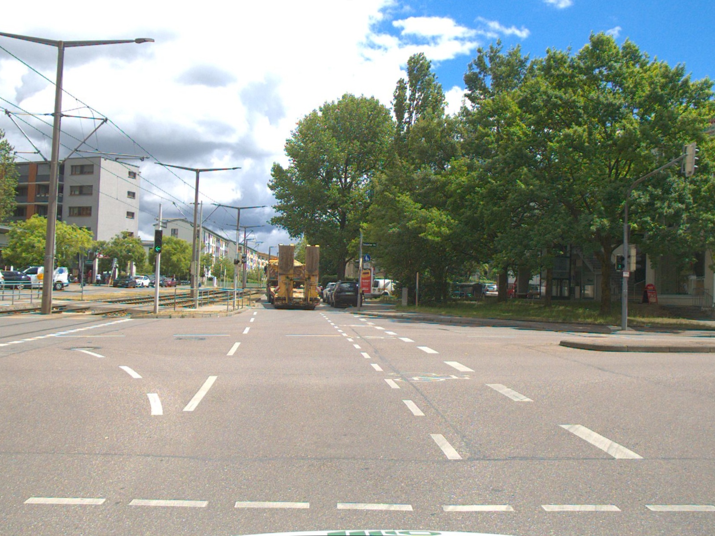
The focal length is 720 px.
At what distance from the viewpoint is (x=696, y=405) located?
8992mm

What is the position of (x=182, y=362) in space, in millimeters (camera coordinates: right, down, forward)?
(-3054, 1574, 12540)

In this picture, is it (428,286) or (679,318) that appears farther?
(428,286)

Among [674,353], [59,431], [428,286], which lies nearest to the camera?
[59,431]

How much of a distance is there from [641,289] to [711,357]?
108ft

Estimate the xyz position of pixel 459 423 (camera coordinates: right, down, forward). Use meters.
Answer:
(1.08, 1.57, 7.64)

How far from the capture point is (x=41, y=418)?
7427 millimetres

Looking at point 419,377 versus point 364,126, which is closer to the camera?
point 419,377

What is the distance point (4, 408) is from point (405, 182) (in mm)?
38651

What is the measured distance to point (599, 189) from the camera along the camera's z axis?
2979cm

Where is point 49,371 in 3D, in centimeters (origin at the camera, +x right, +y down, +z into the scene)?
(-476, 153, 1110)

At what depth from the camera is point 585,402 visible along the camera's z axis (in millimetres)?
9140

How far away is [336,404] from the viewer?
8714 millimetres

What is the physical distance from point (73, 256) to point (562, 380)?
60.6 metres

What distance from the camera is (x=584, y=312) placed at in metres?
34.9

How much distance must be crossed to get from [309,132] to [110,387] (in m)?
69.7

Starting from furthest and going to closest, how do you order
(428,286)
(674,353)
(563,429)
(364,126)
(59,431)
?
(364,126), (428,286), (674,353), (563,429), (59,431)

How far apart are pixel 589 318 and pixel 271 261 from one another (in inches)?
1174

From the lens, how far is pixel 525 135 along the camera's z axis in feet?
115

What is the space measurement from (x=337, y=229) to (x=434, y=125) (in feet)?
113

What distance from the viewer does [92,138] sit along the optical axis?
2653cm

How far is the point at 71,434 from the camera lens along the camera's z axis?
6.73 meters

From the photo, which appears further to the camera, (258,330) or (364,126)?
(364,126)
